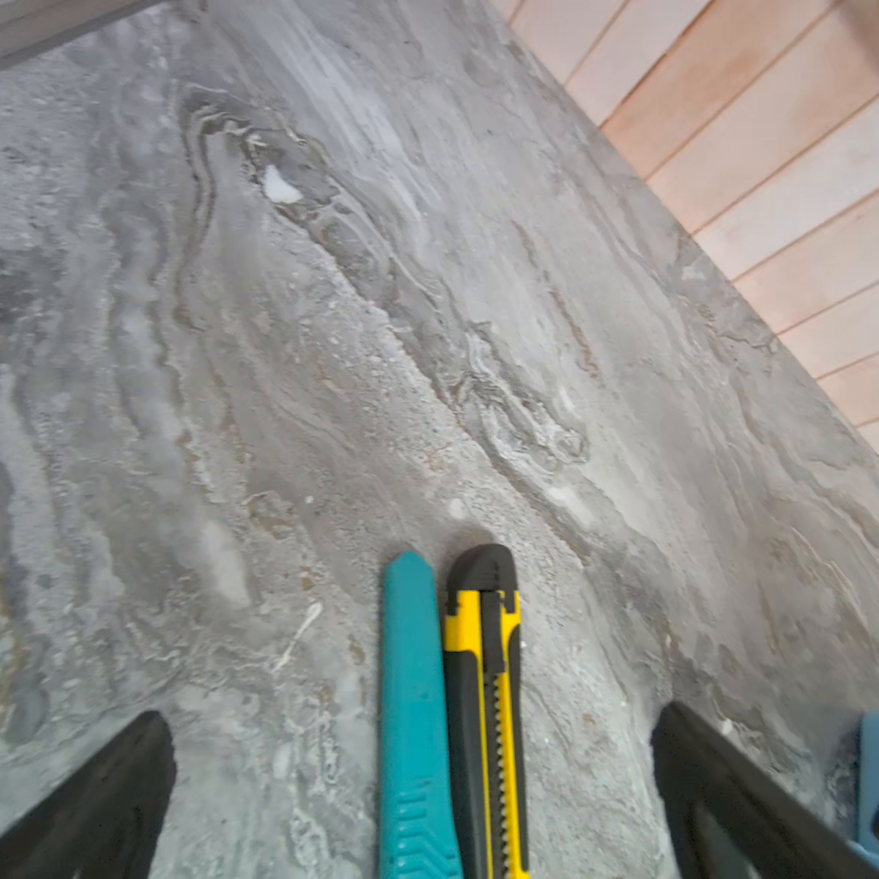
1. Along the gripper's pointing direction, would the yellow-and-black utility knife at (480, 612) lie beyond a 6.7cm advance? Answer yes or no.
yes
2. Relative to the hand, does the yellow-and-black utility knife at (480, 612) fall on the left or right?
That's right.
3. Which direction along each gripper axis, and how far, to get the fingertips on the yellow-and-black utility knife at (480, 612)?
The gripper should go 3.3cm right, 7.3cm down and 10.8cm forward.
